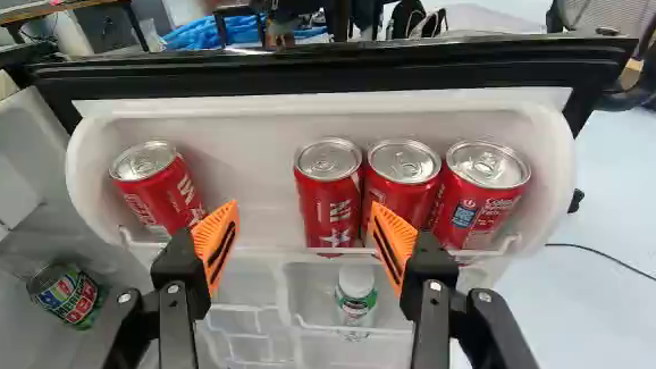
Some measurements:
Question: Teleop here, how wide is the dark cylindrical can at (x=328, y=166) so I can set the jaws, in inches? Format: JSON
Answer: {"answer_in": 1.9}

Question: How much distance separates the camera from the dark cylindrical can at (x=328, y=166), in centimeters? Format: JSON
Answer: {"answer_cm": 21.3}

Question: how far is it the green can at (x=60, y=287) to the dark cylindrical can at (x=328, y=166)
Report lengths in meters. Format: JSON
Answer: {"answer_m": 0.434}

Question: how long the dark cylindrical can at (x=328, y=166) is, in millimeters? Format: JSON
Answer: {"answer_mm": 98}

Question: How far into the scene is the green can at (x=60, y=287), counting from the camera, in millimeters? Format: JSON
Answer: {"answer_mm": 376}

